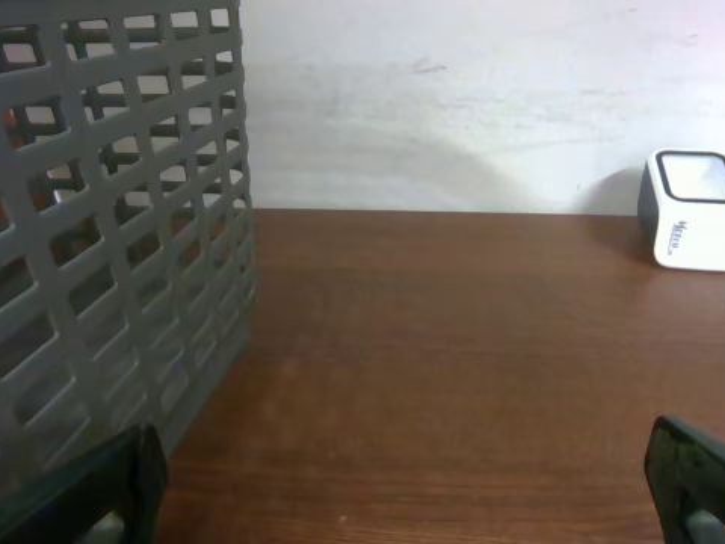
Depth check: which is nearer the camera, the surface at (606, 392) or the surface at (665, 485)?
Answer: surface at (665, 485)
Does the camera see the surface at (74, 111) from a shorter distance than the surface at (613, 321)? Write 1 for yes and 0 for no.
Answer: 1
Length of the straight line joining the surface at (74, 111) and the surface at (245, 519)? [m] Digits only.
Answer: 0.214
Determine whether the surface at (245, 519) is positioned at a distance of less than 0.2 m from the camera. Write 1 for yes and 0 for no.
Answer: 0
